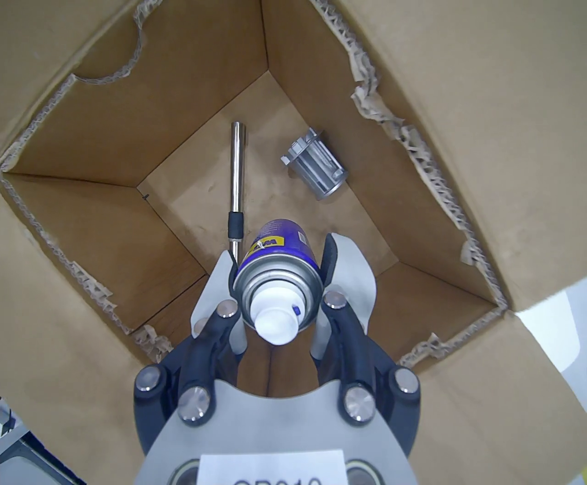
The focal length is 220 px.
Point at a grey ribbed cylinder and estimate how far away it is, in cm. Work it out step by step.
Pixel: (316, 169)
Endpoints: (294, 141), (339, 187)
Apparent size = √((339 - 294)² + (187 - 141)²) = 64 px
True size ≈ 6.9 cm
Depth = focal length × true size / apparent size = 220 × 6.9 / 64 = 23.7 cm
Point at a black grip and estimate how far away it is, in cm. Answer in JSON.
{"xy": [235, 225], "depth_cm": 27.1}
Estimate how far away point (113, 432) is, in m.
0.154
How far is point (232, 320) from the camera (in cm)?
8.5
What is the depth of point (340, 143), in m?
0.219
